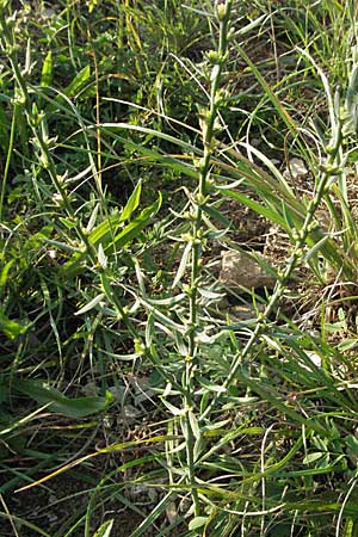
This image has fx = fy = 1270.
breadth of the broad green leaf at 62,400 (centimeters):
1.7
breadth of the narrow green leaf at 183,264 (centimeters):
0.6
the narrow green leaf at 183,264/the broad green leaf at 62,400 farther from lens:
broad green leaf
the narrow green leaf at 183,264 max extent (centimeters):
3.7
